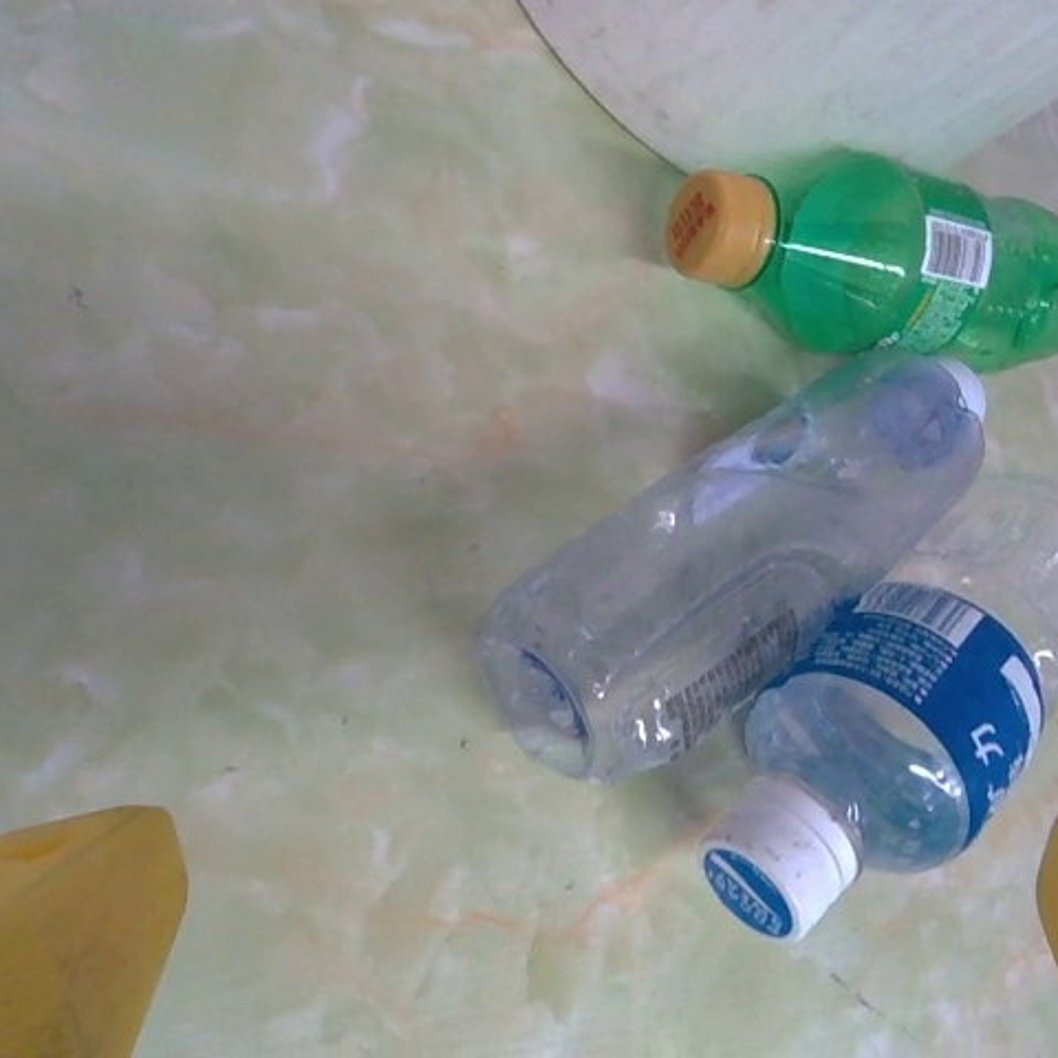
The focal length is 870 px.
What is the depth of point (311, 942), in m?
0.176
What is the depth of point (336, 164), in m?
0.226
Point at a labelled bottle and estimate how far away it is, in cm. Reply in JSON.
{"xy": [891, 739], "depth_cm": 20.0}
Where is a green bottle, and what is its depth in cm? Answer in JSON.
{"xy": [867, 254], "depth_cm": 24.8}
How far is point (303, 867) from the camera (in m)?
0.179
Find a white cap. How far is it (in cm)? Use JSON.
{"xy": [779, 858], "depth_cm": 18.6}
